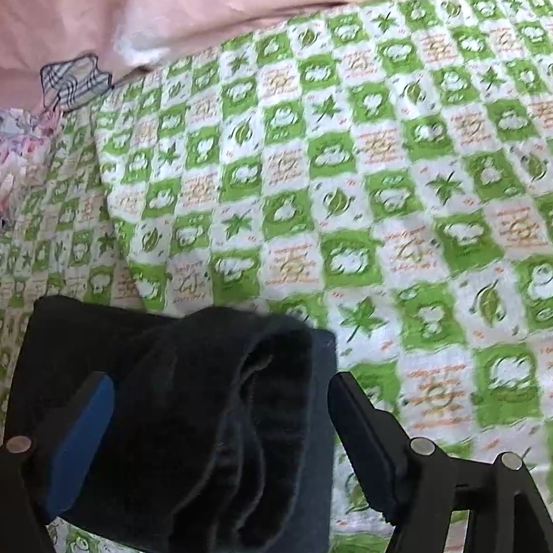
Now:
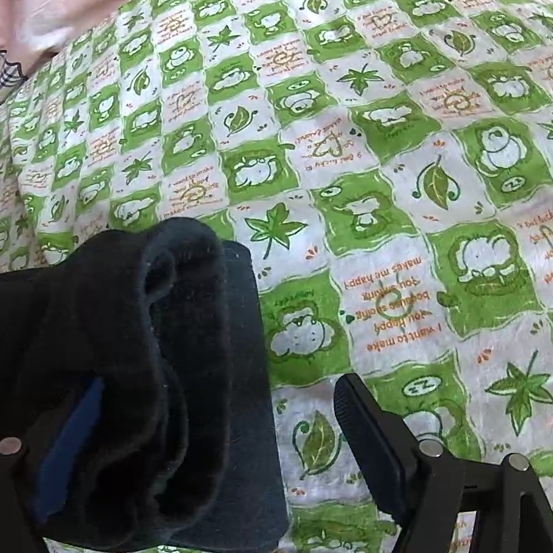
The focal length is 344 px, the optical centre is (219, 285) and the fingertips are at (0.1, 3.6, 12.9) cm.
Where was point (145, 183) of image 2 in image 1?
[245, 243]
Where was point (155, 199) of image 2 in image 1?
[255, 262]
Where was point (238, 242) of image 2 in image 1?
[330, 328]
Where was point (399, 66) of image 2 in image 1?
[480, 182]
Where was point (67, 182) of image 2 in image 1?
[160, 215]
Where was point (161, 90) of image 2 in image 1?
[263, 147]
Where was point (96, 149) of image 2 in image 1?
[192, 190]
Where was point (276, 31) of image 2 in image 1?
[376, 115]
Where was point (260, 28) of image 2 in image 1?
[362, 108]
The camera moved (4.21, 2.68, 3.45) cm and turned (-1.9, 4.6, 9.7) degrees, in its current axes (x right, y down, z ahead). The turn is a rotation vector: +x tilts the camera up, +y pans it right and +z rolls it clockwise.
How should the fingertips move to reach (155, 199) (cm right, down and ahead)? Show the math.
Same point in image 1: (255, 262)
Lens distortion: small
Corrected for the turn = (255, 262) rotated by (1.9, -4.6, -9.7) degrees = (222, 247)
Parallax in x = 222 - 155 = 67 px
Pixels from centre = 222 - 219 = 3 px
Depth = (focal length * move right - pixels from centre * move ahead) / parallax = (344 * 4.21 - 3 * 3.45) / 67 = (1448.24 - 10.35) / 67 = 1437.89 / 67 = 21.5 cm
Right of the camera: about -4.2 cm
Down from the camera: about -5.6 cm
Offset = (right, down, depth) - fingertips = (-4.2, -5.6, 21.5) - (0.1, 3.6, 12.9) = (-4.3, -9.2, 8.6) cm
Between the fingers? no
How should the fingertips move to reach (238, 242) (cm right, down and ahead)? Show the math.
Same point in image 1: (330, 328)
Lens distortion: too large to triangulate
Depth: about 16.1 cm
Right of the camera = (x - centre x) * depth / focal length = (238 - 219) * 16.1 / 344 = 0.9 cm
Down from the camera = (y - centre y) * depth / focal length = (242 - 285) * 16.1 / 344 = -2.0 cm
Offset = (right, down, depth) - fingertips = (0.9, -2.0, 16.1) - (0.1, 3.6, 12.9) = (0.8, -5.6, 3.2) cm
Between the fingers? no
